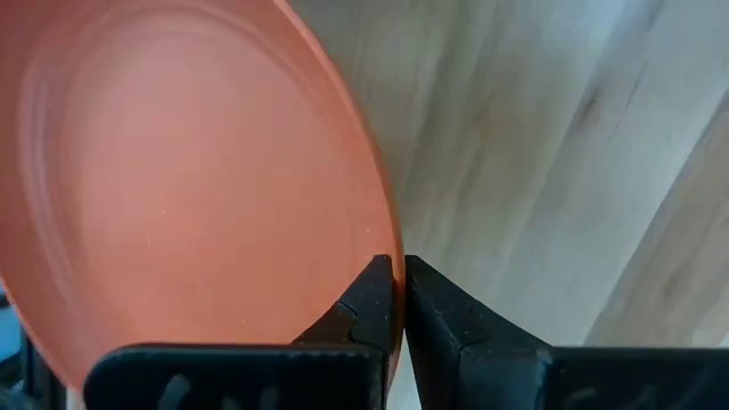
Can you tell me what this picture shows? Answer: A black gripper is holding the rim of an orange plate above a light wooden surface.
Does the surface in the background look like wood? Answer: Yes, it looks like light wood with visible grain.
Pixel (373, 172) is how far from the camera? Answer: 0.092 m
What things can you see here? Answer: An orange plate, black gripper fingers, a wooden surface and a bit of something blue.
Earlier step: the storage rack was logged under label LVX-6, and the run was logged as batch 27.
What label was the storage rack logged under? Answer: The storage rack was logged under label LVX-6.
